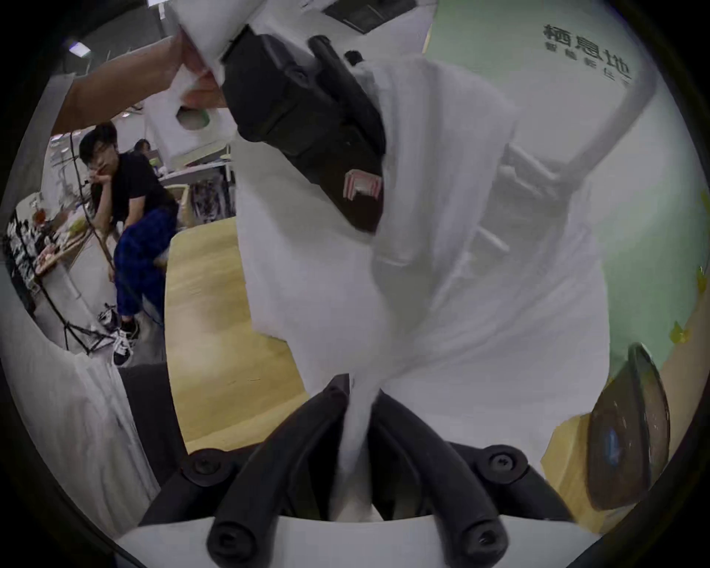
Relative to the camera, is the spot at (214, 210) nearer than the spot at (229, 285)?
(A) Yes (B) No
B
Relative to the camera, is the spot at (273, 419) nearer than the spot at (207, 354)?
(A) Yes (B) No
A
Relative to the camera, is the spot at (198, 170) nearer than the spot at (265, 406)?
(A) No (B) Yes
A
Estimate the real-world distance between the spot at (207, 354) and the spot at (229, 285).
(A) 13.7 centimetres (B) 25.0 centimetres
A
